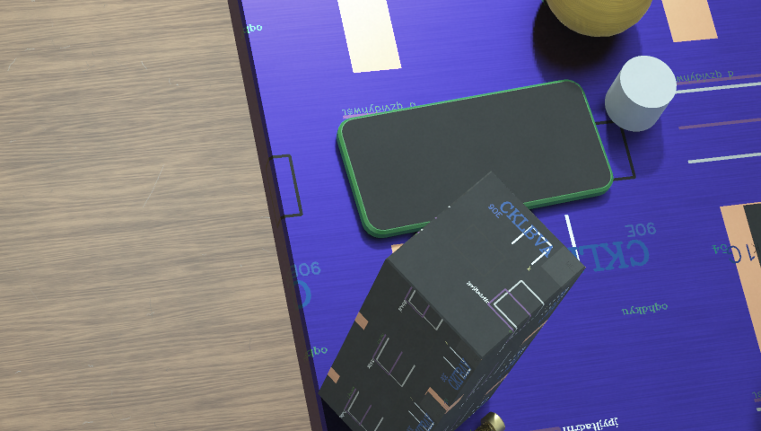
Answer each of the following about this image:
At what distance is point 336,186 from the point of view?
3.823 ft

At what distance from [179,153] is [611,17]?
888 millimetres

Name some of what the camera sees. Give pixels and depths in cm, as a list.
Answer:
- box (450,315): 94.2 cm

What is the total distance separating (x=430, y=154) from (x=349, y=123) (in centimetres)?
4.8

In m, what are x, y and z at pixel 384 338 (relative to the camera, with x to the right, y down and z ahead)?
(0.002, 0.058, 1.004)

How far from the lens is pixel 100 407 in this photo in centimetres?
190.6

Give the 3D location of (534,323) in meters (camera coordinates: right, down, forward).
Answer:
(0.072, 0.050, 0.990)

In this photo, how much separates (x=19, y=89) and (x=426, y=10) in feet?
2.874

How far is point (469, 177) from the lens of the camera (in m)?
1.174

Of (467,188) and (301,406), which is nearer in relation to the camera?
(467,188)

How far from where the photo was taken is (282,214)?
115.3 cm

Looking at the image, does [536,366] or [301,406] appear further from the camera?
[301,406]

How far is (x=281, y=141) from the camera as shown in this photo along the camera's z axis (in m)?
1.170

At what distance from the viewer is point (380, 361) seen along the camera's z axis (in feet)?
3.359

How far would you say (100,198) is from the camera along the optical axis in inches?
78.21

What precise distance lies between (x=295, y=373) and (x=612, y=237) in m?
0.807

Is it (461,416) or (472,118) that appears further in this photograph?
(472,118)

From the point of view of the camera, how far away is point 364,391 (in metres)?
1.063
